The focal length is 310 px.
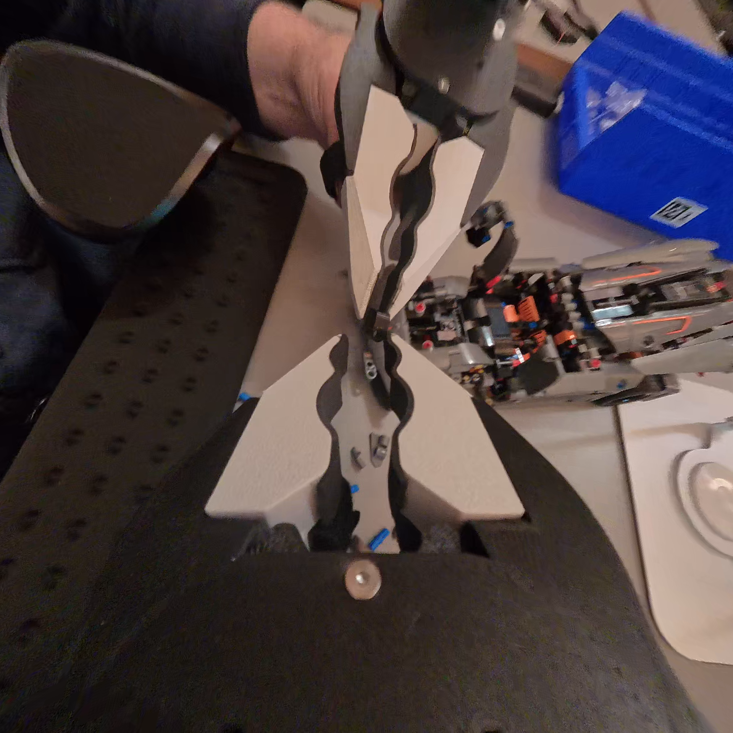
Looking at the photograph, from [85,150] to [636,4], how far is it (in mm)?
1031

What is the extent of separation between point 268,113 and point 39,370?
0.236 metres

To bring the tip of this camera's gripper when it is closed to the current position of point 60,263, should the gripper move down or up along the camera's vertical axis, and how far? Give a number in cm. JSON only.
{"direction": "up", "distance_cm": 5.4}

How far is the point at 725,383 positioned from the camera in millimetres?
325

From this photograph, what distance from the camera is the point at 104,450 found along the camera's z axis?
0.573 ft

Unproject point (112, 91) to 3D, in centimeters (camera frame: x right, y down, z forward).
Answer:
(-14.5, -15.6, 17.5)

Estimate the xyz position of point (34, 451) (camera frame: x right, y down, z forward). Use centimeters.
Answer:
(-18.1, 4.6, 16.8)

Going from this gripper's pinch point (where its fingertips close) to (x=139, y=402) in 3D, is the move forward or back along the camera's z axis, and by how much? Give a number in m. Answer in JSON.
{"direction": "forward", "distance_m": 0.035}

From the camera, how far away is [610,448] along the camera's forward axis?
10.59 inches

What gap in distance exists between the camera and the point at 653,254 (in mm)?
247

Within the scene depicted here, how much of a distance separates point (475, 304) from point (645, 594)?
0.827 feet

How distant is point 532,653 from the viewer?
0.042 meters

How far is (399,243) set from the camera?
19.4 cm

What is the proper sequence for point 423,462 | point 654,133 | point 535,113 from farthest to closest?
point 535,113 → point 654,133 → point 423,462

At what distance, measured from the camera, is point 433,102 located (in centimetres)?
15.1

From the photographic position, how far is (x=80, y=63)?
170 millimetres

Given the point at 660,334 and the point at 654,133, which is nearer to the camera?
the point at 660,334

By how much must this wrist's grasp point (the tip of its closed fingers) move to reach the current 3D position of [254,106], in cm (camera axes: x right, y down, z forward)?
(-8.7, -18.5, 8.4)

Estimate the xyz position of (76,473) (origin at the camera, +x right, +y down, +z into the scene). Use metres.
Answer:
(-0.159, 0.059, 0.168)

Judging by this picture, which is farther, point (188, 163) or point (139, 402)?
point (139, 402)

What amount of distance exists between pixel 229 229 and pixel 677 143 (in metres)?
0.434

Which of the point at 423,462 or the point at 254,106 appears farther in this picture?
the point at 254,106

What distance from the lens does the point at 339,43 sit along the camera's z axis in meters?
0.177

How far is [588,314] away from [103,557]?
0.339 m

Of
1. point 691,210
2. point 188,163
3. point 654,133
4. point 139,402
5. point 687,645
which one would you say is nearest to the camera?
point 188,163

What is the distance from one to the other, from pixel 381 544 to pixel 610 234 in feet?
1.440

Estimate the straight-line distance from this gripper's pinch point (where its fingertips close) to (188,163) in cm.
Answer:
13.4
